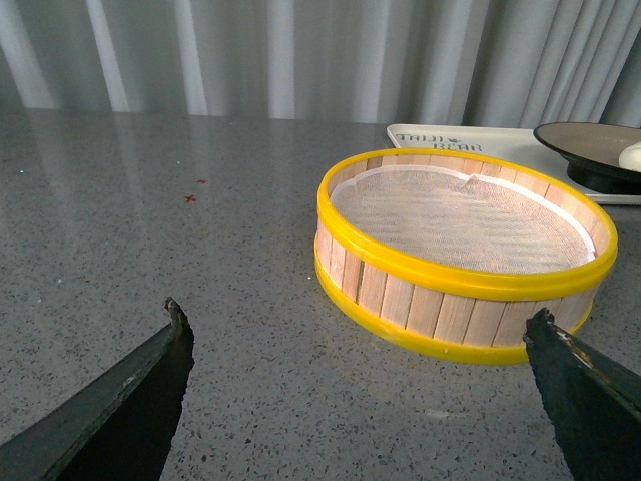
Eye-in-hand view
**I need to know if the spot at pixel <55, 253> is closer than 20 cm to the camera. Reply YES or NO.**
NO

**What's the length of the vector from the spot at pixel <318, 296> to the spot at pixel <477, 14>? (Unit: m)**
0.573 m

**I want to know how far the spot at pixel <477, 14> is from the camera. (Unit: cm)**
62.5 cm

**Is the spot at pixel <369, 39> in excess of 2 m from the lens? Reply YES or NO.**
NO

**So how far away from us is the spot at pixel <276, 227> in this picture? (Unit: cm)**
39.1 cm

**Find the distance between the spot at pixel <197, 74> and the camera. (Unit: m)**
0.679 m

